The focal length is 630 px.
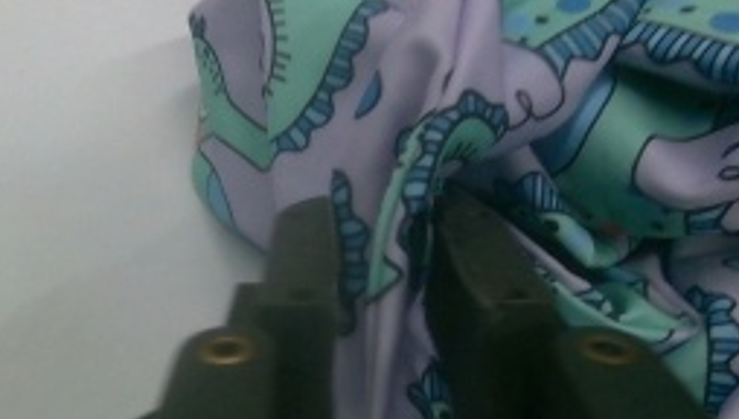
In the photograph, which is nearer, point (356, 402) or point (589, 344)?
point (589, 344)

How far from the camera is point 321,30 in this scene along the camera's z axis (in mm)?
120

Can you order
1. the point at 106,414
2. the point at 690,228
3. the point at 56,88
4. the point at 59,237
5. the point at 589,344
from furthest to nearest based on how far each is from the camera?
1. the point at 56,88
2. the point at 59,237
3. the point at 106,414
4. the point at 690,228
5. the point at 589,344

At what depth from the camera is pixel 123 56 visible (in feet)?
0.624

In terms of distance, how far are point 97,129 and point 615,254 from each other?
0.136m

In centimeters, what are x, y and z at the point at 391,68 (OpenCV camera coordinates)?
(0.3, -2.2, 9.9)

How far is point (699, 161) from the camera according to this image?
3.72 inches

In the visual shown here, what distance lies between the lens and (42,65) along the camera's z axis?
17.9cm

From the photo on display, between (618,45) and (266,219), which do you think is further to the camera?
(266,219)

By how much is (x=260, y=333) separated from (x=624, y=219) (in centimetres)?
5.9

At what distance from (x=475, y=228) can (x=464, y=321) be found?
1.8 centimetres

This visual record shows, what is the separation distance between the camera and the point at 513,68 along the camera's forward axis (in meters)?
0.097

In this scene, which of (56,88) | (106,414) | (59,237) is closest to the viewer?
(106,414)

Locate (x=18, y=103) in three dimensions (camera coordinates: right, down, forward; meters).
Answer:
(-0.097, -0.030, 0.168)

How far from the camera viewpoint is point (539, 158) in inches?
4.00

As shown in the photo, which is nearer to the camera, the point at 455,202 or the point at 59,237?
the point at 455,202

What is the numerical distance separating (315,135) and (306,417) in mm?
55

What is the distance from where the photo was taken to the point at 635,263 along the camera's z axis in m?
0.103

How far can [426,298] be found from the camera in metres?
0.095

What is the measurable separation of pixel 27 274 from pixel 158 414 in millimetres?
99

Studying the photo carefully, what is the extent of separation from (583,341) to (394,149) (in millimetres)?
41

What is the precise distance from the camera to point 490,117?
93 mm

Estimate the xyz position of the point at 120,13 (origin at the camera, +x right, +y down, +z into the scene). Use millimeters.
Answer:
(-82, -65, 202)
